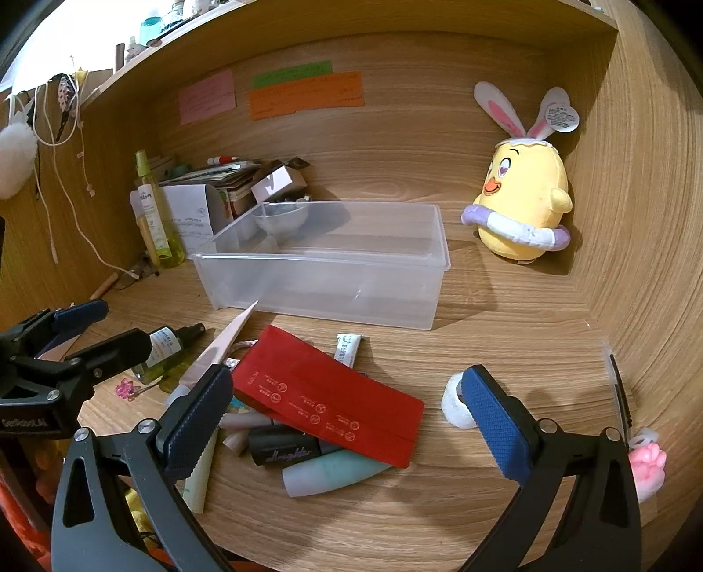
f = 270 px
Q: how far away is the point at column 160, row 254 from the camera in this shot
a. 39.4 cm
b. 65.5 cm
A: a. 39.4 cm
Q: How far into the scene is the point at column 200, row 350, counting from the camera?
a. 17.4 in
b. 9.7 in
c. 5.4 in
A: b. 9.7 in
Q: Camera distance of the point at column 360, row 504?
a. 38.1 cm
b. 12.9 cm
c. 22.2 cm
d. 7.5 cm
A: b. 12.9 cm
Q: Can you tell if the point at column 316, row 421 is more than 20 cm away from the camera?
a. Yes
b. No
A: b. No
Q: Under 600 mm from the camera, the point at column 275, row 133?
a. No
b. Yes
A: b. Yes
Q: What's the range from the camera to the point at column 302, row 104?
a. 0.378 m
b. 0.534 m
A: a. 0.378 m
